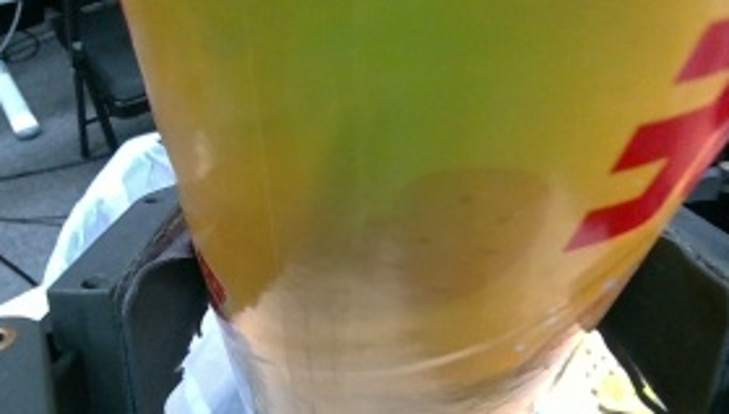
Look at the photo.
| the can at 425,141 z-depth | 1.8 in |
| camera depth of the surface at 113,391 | 2.8 in |
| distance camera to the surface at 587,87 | 1.7 in |
